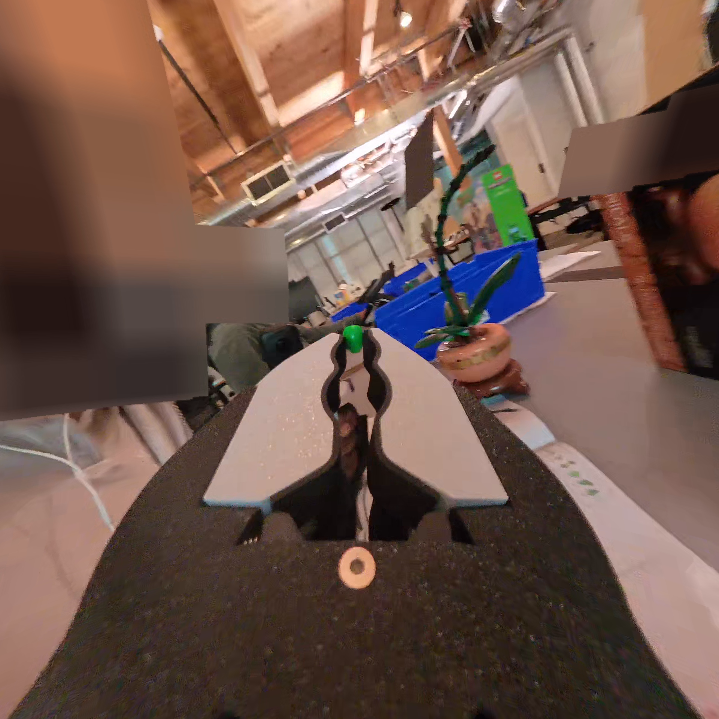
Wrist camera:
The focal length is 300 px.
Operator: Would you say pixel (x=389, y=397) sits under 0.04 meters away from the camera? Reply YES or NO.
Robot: NO
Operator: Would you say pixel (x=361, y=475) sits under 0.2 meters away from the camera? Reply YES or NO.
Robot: NO
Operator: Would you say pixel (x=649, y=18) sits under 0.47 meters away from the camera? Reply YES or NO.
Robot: YES
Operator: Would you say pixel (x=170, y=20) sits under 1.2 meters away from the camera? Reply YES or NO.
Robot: NO
